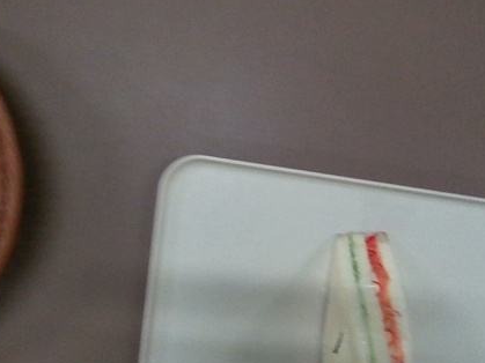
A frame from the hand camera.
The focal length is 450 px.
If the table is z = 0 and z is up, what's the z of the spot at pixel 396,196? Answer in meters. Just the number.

0.000

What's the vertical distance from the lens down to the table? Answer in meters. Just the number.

0.405

